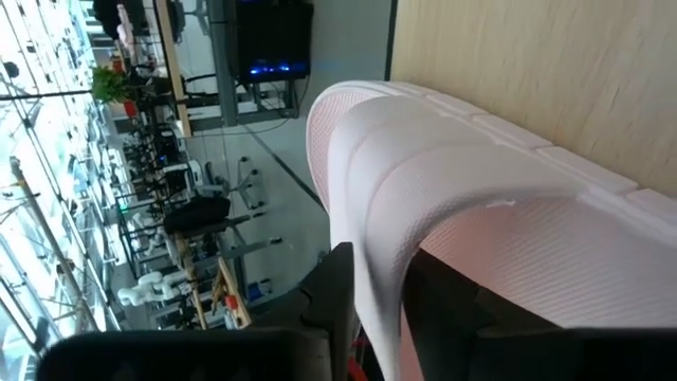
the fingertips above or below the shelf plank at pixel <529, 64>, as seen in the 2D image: below
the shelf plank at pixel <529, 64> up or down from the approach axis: up
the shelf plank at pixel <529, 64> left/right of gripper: right
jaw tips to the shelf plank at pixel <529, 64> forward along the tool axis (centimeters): 2.1
